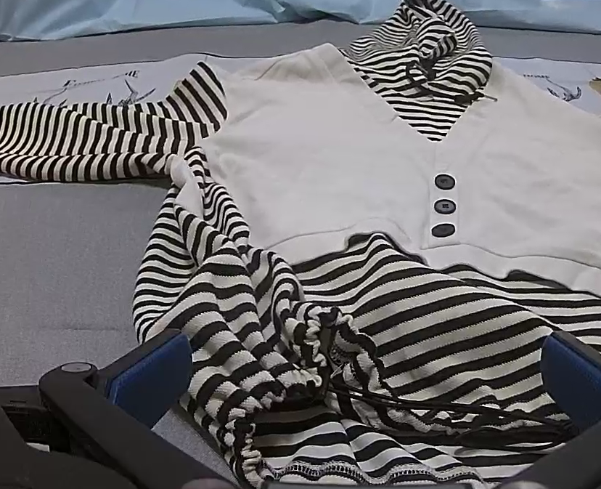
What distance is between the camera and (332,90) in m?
0.664

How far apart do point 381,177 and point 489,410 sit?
0.884ft

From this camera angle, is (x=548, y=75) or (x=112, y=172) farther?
(x=548, y=75)

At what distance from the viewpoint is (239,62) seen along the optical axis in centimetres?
75.6

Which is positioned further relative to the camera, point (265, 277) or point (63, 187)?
point (63, 187)

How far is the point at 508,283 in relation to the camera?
0.402 m

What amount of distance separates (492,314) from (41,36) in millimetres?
944

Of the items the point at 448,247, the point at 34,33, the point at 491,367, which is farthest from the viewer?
the point at 34,33

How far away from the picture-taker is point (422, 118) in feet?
1.999

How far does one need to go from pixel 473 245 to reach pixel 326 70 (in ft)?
1.135

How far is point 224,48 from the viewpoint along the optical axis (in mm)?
806

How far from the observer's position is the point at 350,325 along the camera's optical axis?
0.315 metres

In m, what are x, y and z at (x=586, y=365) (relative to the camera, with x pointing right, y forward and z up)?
(0.065, 0.110, -0.029)

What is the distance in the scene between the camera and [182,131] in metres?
0.568

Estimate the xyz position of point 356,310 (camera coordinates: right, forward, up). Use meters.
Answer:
(0.037, 0.361, -0.044)

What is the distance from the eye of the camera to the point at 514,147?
56.2cm

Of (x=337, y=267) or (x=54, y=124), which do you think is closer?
(x=337, y=267)

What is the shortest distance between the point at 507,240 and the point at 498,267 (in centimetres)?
3.7

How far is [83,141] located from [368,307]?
37.9 centimetres

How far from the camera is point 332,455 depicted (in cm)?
28.7

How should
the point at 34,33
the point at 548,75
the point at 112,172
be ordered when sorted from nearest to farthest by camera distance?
1. the point at 112,172
2. the point at 548,75
3. the point at 34,33

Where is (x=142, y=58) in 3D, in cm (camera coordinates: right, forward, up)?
(-25.3, 78.7, 28.3)

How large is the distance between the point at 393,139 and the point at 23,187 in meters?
0.409
